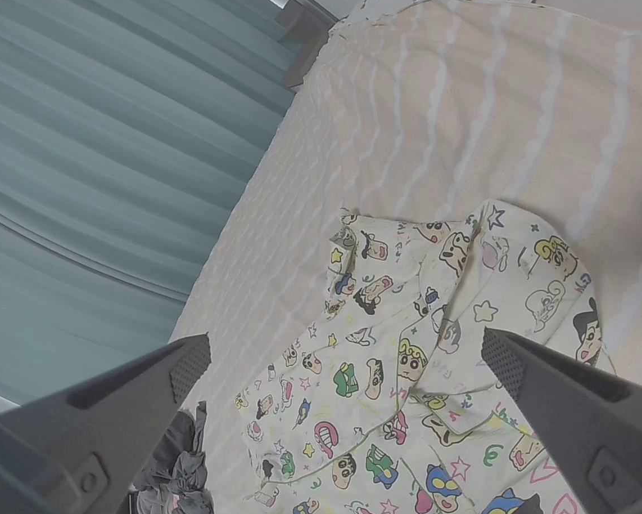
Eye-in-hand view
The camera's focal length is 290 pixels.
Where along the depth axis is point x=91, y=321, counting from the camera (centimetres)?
Close to 153.8 centimetres.
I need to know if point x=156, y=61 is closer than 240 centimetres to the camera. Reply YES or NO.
YES
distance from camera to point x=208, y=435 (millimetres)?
Its depth is about 732 millimetres.
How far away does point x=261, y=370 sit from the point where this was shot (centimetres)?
Close to 61.5 centimetres.
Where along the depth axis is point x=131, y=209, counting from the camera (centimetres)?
About 138.6 centimetres from the camera.
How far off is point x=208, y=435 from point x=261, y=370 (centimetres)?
Straight line: 32.7 centimetres.
